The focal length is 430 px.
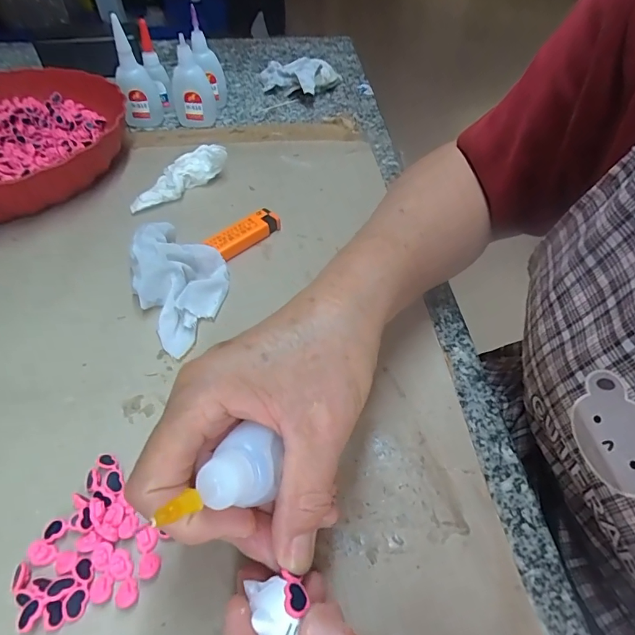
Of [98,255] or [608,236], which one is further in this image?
[98,255]

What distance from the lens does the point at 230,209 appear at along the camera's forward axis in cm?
38.9

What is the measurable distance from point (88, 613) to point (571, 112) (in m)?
0.330

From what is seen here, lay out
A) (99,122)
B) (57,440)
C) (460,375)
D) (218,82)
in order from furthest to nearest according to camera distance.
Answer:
(218,82)
(99,122)
(460,375)
(57,440)

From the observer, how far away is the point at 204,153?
0.391 metres

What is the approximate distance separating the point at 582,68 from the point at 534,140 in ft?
0.147

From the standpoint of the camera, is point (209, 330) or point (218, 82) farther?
point (218, 82)

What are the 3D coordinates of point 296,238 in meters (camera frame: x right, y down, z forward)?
(-0.017, -0.066, 0.357)

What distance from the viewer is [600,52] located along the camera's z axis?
198mm

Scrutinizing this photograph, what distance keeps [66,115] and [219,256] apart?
301 millimetres

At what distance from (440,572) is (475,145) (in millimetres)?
262

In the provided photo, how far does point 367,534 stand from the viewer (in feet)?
0.690

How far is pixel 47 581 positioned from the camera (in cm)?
19.3

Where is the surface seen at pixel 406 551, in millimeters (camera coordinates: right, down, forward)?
(43, 112, 207)

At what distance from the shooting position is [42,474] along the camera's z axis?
0.743 feet

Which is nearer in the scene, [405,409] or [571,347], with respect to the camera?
[571,347]

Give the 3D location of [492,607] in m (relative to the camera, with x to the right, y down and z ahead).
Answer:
(0.077, 0.128, 0.191)

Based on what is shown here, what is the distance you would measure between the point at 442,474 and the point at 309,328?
0.119m

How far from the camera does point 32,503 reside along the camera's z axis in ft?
0.709

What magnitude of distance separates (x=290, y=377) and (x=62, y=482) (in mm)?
148

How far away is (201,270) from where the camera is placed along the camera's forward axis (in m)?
0.317

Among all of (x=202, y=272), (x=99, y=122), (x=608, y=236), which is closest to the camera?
(x=608, y=236)

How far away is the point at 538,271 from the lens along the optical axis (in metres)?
0.248
